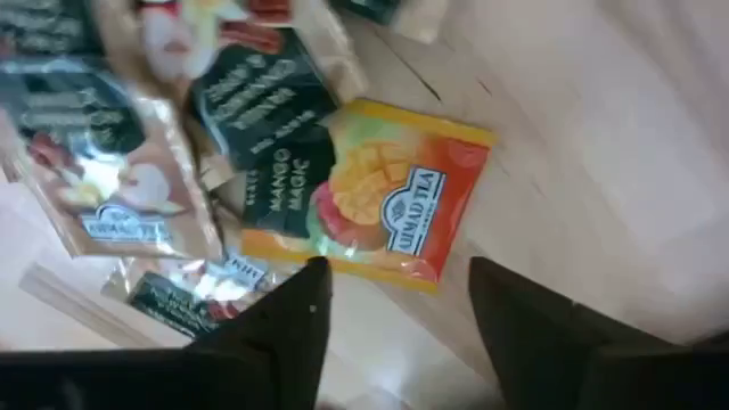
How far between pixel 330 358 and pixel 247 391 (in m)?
0.136

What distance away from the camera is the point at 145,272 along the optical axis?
159 mm

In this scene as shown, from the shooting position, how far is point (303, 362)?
0.075 metres

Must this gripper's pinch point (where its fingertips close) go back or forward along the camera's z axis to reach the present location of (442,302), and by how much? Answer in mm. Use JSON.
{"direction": "forward", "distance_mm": 44}

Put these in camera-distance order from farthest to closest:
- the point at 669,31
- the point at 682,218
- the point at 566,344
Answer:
the point at 682,218
the point at 669,31
the point at 566,344

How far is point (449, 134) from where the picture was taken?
116 millimetres

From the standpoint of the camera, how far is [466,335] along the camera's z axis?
16.2cm

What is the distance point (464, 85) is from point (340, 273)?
0.085 metres

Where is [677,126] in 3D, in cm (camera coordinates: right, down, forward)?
(9.5, -2.4, 11.1)

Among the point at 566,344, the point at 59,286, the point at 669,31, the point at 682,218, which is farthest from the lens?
the point at 59,286

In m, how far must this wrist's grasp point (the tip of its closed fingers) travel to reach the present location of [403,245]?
0.025

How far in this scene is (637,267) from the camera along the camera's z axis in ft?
0.450

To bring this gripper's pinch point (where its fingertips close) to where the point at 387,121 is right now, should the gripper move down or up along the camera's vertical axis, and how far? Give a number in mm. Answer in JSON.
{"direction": "up", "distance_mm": 45}

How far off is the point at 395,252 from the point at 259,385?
87 mm

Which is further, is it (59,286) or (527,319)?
(59,286)

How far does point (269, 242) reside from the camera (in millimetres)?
135

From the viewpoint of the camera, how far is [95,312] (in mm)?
176

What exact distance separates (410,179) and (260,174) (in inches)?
1.95

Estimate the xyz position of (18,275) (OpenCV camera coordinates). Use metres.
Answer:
(-0.159, 0.031, 0.168)

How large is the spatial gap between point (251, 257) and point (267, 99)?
6.3cm

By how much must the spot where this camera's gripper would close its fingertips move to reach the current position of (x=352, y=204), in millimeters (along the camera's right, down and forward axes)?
(-15, -19, 17)

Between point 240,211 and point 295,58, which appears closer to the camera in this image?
point 295,58

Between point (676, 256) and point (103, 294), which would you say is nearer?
point (676, 256)

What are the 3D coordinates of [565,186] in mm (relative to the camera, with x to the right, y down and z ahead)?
(67, -7, 123)

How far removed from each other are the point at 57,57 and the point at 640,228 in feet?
0.630

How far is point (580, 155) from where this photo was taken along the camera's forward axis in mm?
118

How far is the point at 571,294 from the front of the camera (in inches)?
5.70
